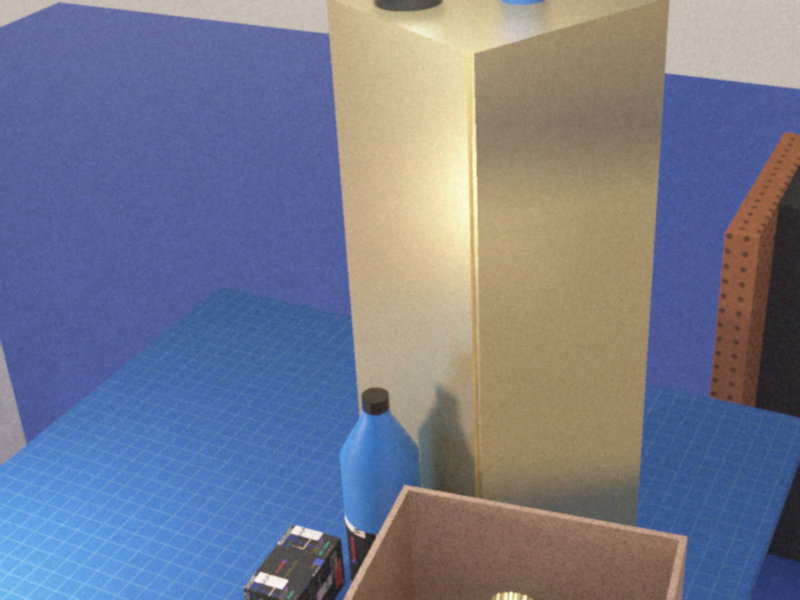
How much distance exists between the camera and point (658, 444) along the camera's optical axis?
67.54 inches

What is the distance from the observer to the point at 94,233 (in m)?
4.420

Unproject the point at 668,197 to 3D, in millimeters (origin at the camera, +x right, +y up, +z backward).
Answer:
(977, 373, -4446)

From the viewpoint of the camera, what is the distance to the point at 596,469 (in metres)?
1.422

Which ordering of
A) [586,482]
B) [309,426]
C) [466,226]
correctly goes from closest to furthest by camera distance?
[466,226] → [586,482] → [309,426]

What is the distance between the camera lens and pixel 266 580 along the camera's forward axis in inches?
55.52

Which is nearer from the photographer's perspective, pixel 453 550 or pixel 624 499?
pixel 453 550

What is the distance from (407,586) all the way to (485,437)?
0.202 metres

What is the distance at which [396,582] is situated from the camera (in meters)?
1.308

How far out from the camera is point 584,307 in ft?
4.246

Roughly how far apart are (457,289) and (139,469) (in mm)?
707

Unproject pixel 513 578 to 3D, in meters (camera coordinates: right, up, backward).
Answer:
(0.123, -0.301, -1.320)

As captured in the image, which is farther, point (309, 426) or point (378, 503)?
point (309, 426)

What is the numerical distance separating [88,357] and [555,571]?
2644mm

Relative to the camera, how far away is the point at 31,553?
1.582 meters

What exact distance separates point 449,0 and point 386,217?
0.233 m

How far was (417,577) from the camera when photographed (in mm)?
1367

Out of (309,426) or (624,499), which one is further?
(309,426)

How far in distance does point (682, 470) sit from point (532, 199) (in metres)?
0.635

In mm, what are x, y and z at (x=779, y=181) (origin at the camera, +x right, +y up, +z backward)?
(766, 239, -2464)

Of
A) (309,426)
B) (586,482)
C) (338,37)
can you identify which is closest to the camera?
(338,37)

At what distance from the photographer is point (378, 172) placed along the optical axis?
1.272 meters

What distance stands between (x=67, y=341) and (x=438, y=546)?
2.675m
